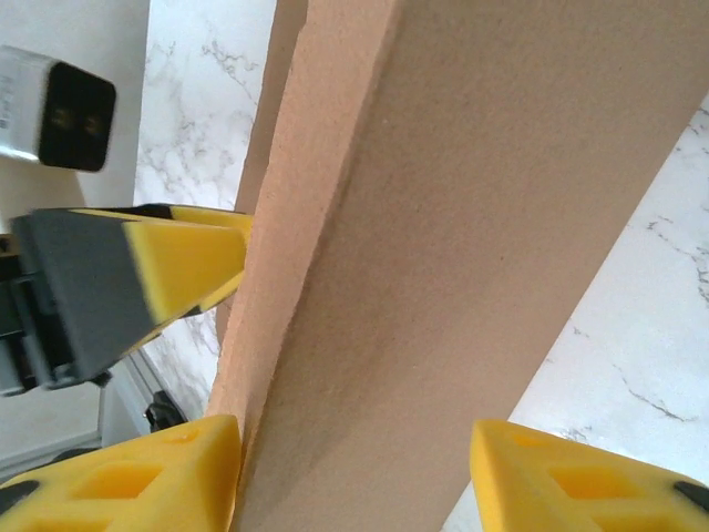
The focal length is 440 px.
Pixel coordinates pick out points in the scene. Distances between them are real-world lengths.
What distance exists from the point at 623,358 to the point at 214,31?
1.302ft

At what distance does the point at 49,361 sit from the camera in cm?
15.4

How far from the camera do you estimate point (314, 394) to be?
9.1 cm

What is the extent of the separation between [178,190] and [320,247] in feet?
1.414

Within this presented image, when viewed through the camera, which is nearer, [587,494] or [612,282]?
[587,494]

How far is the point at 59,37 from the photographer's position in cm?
47.8

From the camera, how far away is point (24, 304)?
15.0cm

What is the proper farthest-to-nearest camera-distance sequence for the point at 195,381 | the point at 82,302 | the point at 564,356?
1. the point at 195,381
2. the point at 564,356
3. the point at 82,302

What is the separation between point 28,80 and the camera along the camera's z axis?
0.168 meters

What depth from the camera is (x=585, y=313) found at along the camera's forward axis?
183mm

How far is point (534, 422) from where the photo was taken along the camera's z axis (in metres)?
0.203

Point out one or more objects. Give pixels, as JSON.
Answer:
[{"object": "panel", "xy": [443, 222]}]

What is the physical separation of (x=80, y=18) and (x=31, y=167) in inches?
16.61

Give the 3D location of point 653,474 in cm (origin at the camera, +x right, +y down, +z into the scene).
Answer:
(4.5, 3.1, 6.5)

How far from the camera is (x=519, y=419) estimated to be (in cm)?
20.8

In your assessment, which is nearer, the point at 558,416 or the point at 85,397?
the point at 558,416

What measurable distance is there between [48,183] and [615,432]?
26.1 centimetres

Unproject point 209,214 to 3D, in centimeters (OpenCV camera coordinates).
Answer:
(-7.5, -2.9, 22.5)
